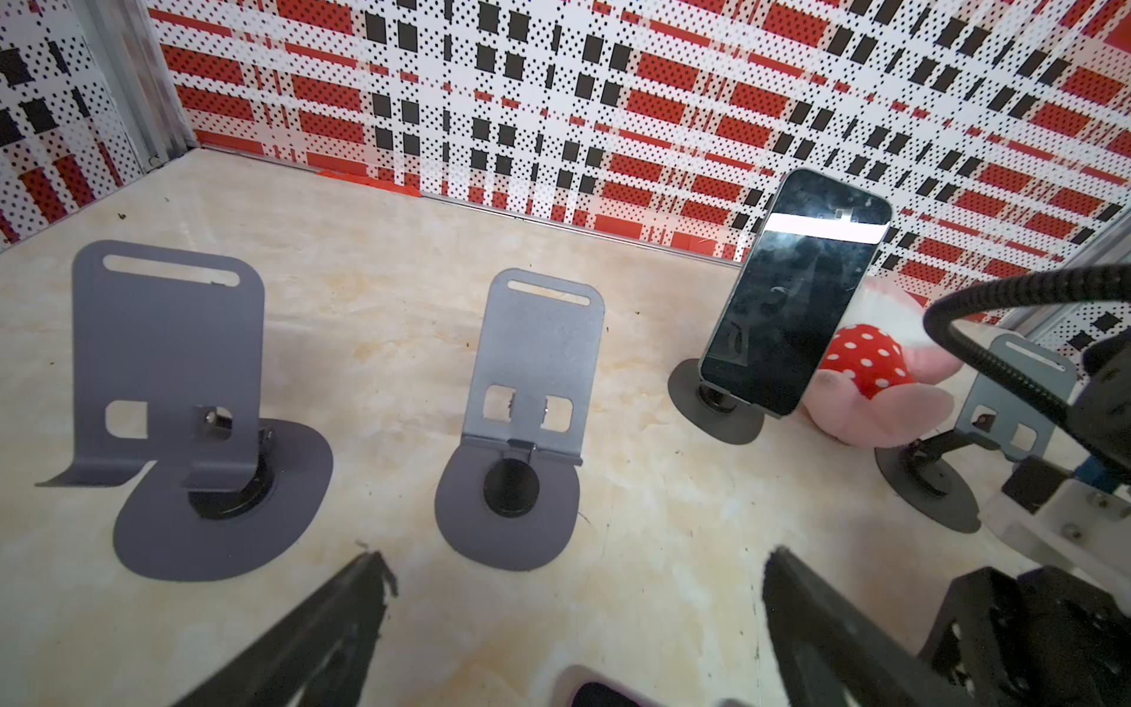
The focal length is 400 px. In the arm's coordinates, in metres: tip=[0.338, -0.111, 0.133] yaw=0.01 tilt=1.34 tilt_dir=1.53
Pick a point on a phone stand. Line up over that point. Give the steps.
Phone stand: at (230, 487)
Where the gripper would land: (503, 705)
Gap right in the picture: about -0.124 m
Gap up in the picture: about 0.051 m
Picture right, in the arm's axes = (cos(yaw), sin(yaw)) = (cos(0.01), sin(0.01)) = (1.000, 0.010)
Picture up, in the arm's axes = (-sin(yaw), cos(yaw)) = (-0.010, 1.000)
Move = gap right * picture right + gap up * picture up = -0.124 * (1.000, 0.010) + 0.051 * (-0.010, 1.000) = (-0.125, 0.050) m
New position = tip + move = (0.338, -0.111) + (-0.125, 0.050) = (0.213, -0.061) m
Length of the move = sqrt((-0.125)^2 + 0.050^2) = 0.135 m
Lined up already (within 0.02 m)? 0.135 >= 0.02, so no
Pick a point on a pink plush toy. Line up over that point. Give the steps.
Pink plush toy: at (873, 401)
Where the gripper would land: (503, 705)
Gap right in the picture: about 0.255 m
Gap up in the picture: about 0.167 m
Picture right, in the arm's axes = (cos(yaw), sin(yaw)) = (cos(0.01), sin(0.01)) = (1.000, 0.010)
Picture up, in the arm's axes = (-sin(yaw), cos(yaw)) = (-0.010, 1.000)
Move = gap right * picture right + gap up * picture up = 0.255 * (1.000, 0.010) + 0.167 * (-0.010, 1.000) = (0.253, 0.170) m
New position = tip + move = (0.338, -0.111) + (0.253, 0.170) = (0.591, 0.059) m
Length of the move = sqrt(0.253^2 + 0.170^2) = 0.305 m
Lined up already (within 0.02 m)? 0.305 >= 0.02, so no
